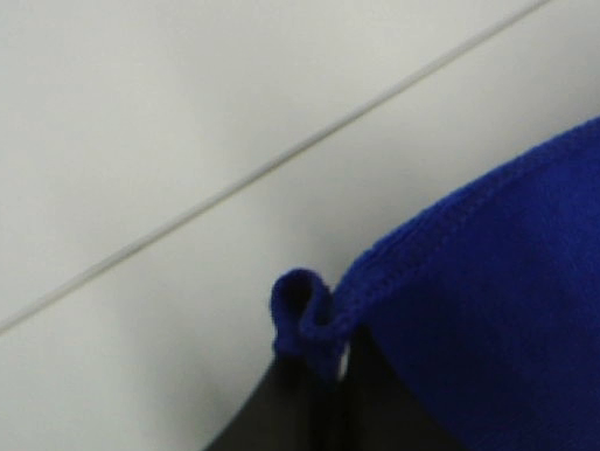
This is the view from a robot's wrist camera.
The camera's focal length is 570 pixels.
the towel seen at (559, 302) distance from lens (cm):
15
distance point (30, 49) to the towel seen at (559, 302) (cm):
25
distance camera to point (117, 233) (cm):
24
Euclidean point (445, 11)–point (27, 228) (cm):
20
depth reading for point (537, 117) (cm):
23
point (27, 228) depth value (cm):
25
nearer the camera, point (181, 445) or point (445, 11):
point (181, 445)
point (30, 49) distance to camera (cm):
28
